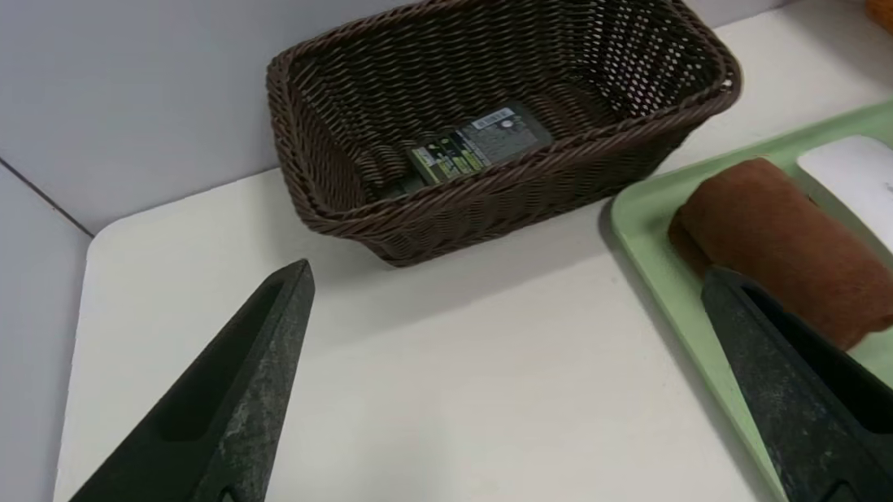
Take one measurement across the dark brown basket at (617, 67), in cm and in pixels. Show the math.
Actual size ≈ 29.7 cm
Edges: (283, 176), (713, 35)
Size in the image = sqrt((713 - 283)^2 + (176 - 35)^2) = 453 px
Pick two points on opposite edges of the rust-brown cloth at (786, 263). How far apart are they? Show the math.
Actual size ≈ 12.5 cm
Edges: (699, 187), (867, 334)
Size in the image = sqrt((867 - 699)^2 + (334 - 187)^2) = 223 px
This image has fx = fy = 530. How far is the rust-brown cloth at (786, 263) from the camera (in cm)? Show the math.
Depth = focal length * actual size / size in the image = 530 * 12.5 / 223 = 29.7 cm
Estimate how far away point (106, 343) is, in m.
0.41
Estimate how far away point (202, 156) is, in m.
0.46
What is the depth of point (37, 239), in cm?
41.6
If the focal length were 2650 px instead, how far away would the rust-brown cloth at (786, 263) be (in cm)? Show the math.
Depth = focal length * actual size / size in the image = 2650 * 12.5 / 223 = 148.5 cm
